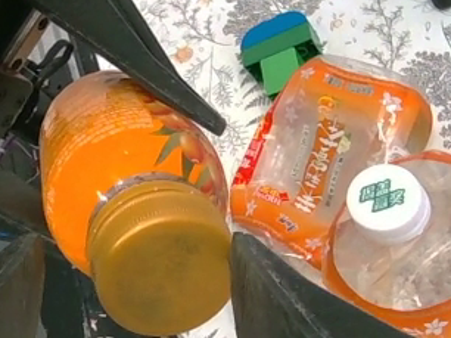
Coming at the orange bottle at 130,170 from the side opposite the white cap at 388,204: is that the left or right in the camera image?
Left.
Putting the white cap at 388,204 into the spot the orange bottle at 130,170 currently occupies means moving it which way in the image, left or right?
Left.
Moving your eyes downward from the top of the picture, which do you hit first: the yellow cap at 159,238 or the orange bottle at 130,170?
The orange bottle.
